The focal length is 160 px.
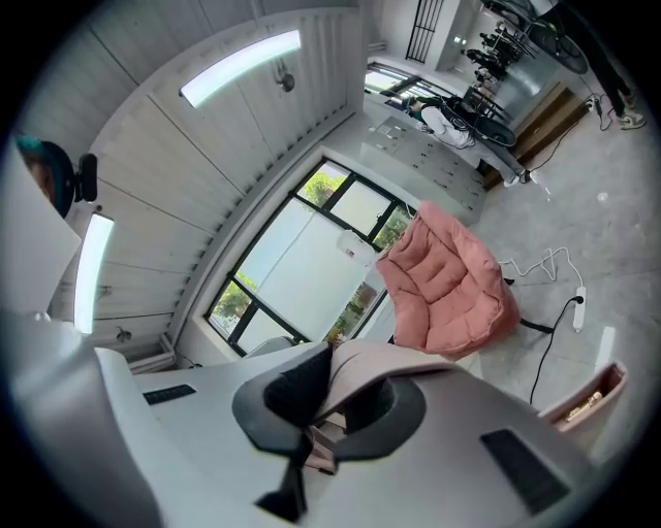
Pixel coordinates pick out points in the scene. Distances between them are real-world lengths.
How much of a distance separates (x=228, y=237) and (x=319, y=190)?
66.73 inches

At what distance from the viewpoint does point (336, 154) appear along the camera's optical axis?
7.722ft

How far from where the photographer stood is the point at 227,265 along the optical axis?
7.370ft

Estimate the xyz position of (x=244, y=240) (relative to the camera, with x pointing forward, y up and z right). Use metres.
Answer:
(2.279, 0.415, -1.430)

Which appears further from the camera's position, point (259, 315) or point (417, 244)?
point (259, 315)

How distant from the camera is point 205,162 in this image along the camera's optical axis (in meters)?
1.248

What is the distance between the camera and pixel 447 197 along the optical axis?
5.602 feet

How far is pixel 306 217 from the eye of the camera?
8.213 ft

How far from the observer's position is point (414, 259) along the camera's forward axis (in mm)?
1067

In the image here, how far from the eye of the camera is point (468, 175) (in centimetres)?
168.9

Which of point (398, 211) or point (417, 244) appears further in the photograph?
point (398, 211)

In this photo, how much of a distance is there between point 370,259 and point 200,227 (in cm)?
229.8

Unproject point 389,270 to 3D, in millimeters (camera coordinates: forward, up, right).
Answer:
(1179, -32, 439)

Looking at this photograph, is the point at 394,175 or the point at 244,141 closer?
the point at 244,141

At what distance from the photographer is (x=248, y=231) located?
223.2cm

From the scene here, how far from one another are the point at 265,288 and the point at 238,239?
873 mm

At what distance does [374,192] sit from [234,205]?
2281 mm

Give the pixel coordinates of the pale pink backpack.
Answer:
[591,395]
